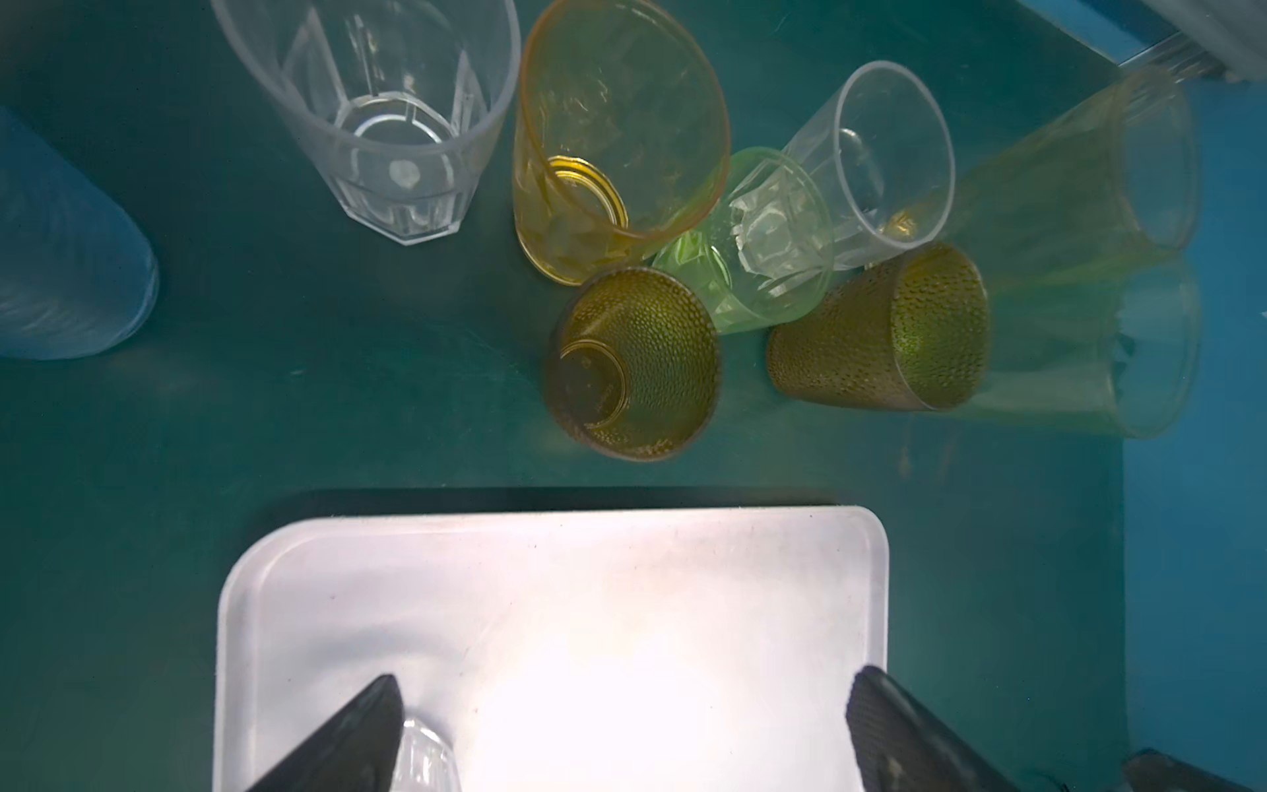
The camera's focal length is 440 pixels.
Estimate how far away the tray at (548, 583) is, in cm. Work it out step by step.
True span ≈ 38.2 cm
Opposite edges: (217, 649), (886, 649)
Span in pixels = 886 − 217 = 669 px
Depth = focal length × true span / span in pixels = 440 × 38.2 / 669 = 25.1 cm
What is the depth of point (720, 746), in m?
0.28
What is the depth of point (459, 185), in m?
0.16
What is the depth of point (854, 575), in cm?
31.7
